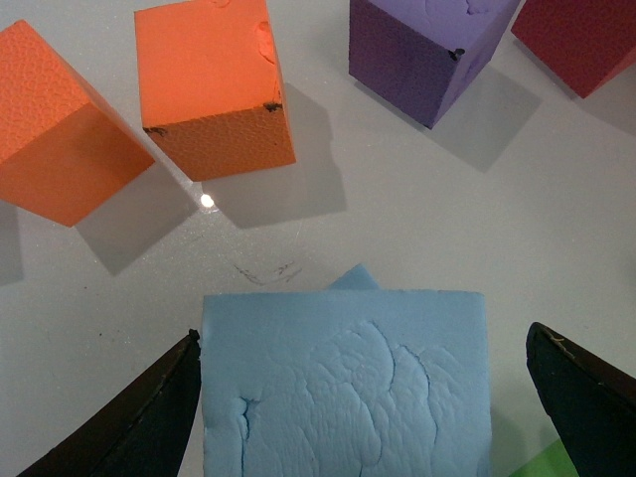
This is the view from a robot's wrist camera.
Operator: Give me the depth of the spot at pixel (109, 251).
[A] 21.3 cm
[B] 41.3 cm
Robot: [A] 21.3 cm
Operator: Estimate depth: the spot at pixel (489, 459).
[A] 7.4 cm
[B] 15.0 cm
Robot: [A] 7.4 cm
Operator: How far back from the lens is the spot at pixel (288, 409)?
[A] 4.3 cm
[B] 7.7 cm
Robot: [B] 7.7 cm
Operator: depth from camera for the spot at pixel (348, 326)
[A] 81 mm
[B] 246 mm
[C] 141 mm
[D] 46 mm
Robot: [A] 81 mm
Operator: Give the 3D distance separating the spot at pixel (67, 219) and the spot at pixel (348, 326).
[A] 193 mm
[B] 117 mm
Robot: [A] 193 mm
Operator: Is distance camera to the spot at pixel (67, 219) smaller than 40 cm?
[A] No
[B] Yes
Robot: [B] Yes
